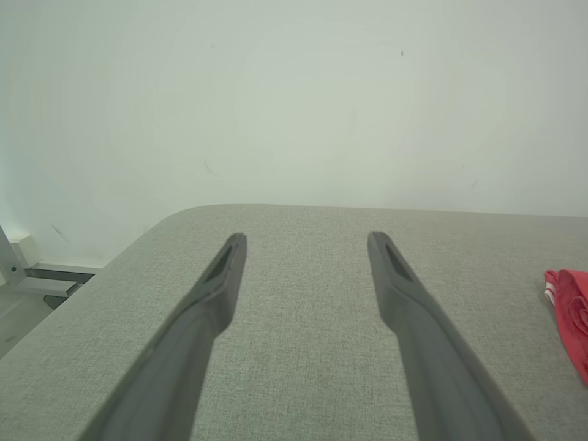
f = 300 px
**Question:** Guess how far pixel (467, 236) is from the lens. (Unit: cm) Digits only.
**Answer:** 38.9

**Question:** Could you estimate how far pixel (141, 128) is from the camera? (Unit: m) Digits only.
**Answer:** 0.674

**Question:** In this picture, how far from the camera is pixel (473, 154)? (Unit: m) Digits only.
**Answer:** 0.600

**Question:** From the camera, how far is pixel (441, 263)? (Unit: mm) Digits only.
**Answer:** 332

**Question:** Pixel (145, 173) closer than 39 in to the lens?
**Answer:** Yep

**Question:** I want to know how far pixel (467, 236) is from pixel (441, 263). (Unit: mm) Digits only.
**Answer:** 90

